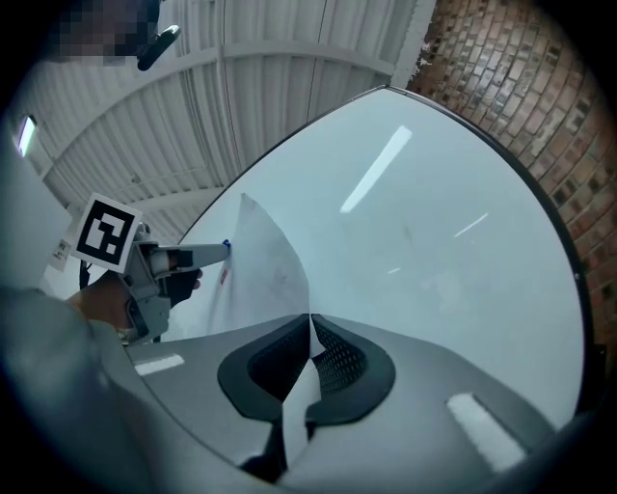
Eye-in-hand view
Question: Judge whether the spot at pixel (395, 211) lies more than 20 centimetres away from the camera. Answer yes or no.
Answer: No

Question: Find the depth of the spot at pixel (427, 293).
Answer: 11.1 centimetres

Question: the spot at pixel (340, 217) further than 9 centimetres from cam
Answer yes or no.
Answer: Yes

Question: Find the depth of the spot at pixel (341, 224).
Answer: 18.2 centimetres

